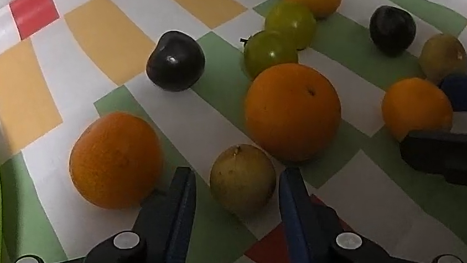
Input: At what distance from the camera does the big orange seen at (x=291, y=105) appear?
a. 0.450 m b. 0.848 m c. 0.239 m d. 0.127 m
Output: d
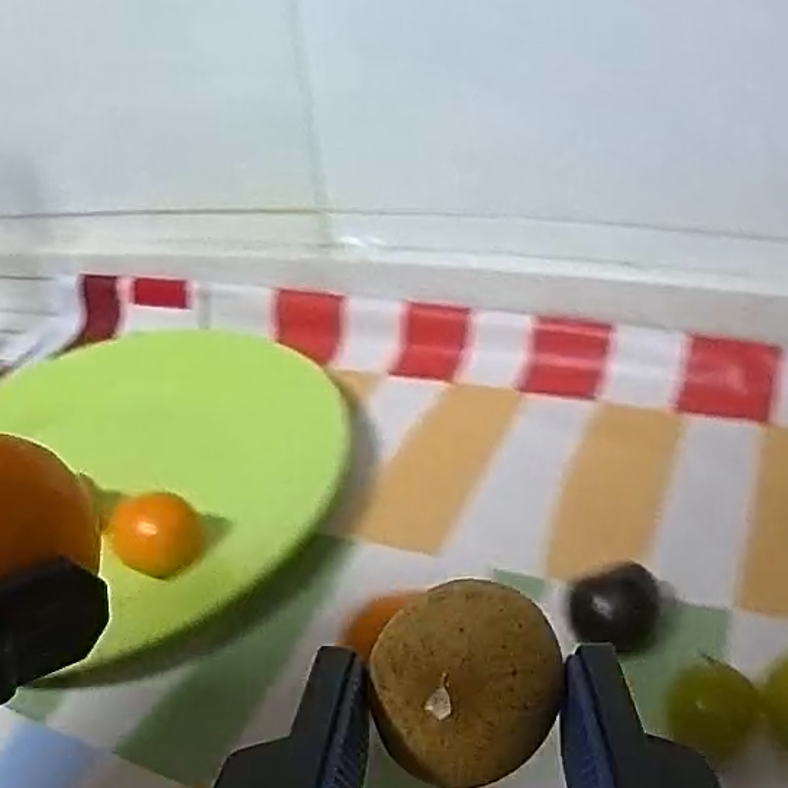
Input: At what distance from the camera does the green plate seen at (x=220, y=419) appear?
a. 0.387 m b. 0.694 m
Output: a
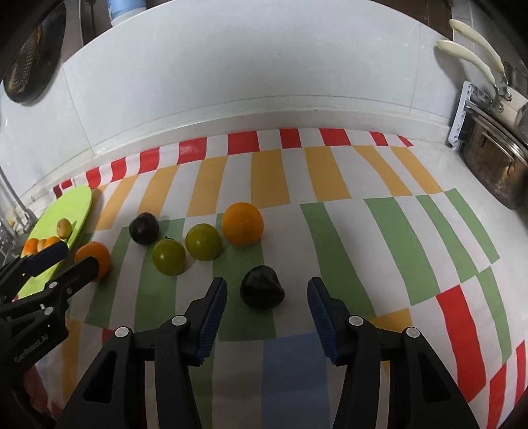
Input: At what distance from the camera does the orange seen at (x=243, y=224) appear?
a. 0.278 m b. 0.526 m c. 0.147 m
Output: c
